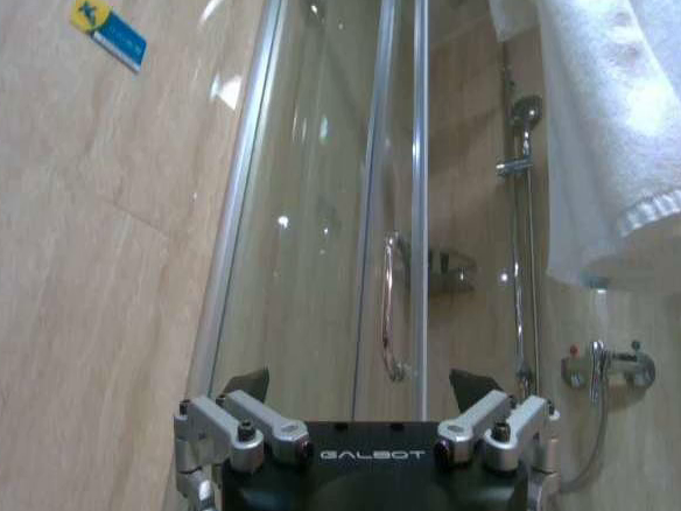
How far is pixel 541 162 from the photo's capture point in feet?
3.820

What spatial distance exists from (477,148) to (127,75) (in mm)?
1094

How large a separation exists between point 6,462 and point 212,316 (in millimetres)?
346

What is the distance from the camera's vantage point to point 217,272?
0.812m

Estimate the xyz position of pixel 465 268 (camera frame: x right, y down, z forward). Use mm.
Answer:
(428, 34, 1305)

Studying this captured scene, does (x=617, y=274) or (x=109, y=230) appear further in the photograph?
(x=109, y=230)

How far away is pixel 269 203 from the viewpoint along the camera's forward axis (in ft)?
2.767

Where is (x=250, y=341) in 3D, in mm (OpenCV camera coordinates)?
(-174, 122, 727)

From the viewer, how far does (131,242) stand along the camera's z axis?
71.2 cm

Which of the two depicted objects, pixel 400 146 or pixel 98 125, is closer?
pixel 400 146

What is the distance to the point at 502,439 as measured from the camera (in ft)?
0.405

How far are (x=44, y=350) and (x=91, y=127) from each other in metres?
0.301

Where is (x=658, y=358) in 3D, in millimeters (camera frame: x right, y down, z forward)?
(783, 191, 932)

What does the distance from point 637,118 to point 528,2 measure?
27.1 cm

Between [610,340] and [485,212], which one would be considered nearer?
[610,340]

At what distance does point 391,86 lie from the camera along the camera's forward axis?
65.4 cm

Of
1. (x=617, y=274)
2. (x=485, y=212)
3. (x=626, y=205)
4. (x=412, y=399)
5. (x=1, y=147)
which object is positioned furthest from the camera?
(x=485, y=212)

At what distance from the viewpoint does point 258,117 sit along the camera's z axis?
3.066 feet

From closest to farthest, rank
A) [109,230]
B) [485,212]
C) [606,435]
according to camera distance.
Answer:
[109,230] < [606,435] < [485,212]

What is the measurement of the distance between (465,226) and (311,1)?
0.755m

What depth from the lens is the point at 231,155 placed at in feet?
2.987

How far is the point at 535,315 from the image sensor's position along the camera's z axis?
116.0 centimetres

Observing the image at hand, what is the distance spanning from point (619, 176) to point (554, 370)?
0.869 m
